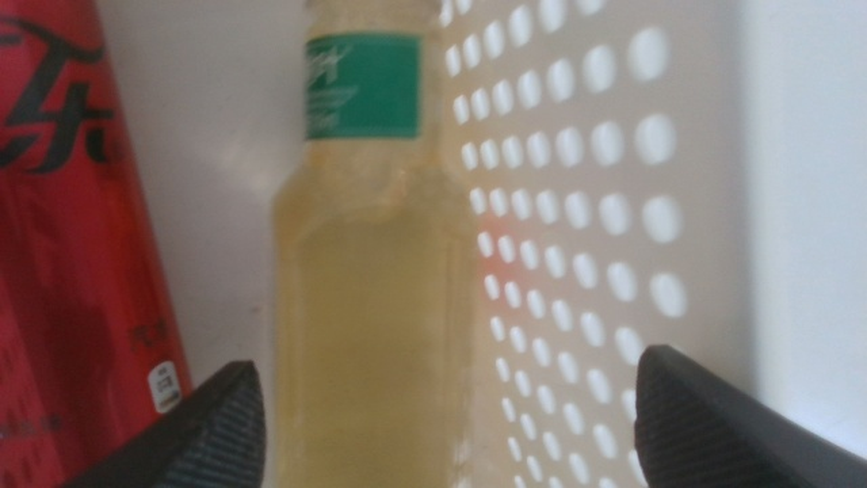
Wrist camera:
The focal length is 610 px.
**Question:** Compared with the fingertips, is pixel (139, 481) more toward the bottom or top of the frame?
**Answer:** Pixel (139, 481) is closer to the bottom edge than the fingertips.

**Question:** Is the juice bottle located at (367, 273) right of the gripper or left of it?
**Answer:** Left for the juice bottle located at (367, 273).

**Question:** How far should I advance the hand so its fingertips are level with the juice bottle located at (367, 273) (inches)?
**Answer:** 1.3in along the approach axis.

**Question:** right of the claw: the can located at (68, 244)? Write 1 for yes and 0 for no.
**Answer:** 0

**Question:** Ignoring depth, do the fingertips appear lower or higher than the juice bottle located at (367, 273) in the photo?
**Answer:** In the photo, the fingertips appear lower than the juice bottle located at (367, 273).

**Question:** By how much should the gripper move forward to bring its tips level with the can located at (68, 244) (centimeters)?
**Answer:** That'd be 3.6cm.

